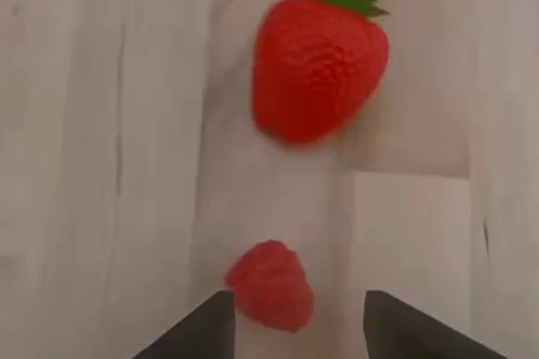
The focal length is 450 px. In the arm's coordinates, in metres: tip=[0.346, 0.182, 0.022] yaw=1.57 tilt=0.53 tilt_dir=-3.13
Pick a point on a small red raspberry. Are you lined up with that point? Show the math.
Small red raspberry: at (270, 284)
Spot straight below the gripper: (301, 305)
Gap right in the image ≈ -0.009 m
Gap up in the image ≈ 0.006 m
Image right, in the arm's axes = (cos(yaw), sin(yaw)) = (cos(1.57), sin(1.57)) = (0.001, 1.000)
Image up, in the arm's axes = (-sin(yaw), cos(yaw)) = (-1.000, 0.001)
Move = gap right * image right + gap up * image up = -0.009 * (0.001, 1.000) + 0.006 * (-1.000, 0.001) = (-0.006, -0.009) m
New position = tip + move = (0.346, 0.182) + (-0.006, -0.009) = (0.340, 0.173) m
Length of the move = sqrt((-0.006)^2 + (-0.009)^2) = 0.011 m
Lined up (within 0.02 m)? 0.011 < 0.02, so yes
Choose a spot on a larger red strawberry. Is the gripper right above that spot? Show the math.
Larger red strawberry: at (318, 63)
Spot straight below the gripper: (301, 305)
Gap right in the image ≈ 0.004 m
Gap up in the image ≈ 0.066 m
Image right, in the arm's axes = (cos(yaw), sin(yaw)) = (cos(1.57), sin(1.57)) = (0.001, 1.000)
Image up, in the arm's axes = (-sin(yaw), cos(yaw)) = (-1.000, 0.001)
Move = gap right * image right + gap up * image up = 0.004 * (0.001, 1.000) + 0.066 * (-1.000, 0.001) = (-0.066, 0.004) m
New position = tip + move = (0.346, 0.182) + (-0.066, 0.004) = (0.280, 0.186) m
Length of the move = sqrt((-0.066)^2 + 0.004^2) = 0.066 m
Lined up (within 0.02 m)? 0.066 >= 0.02, so no
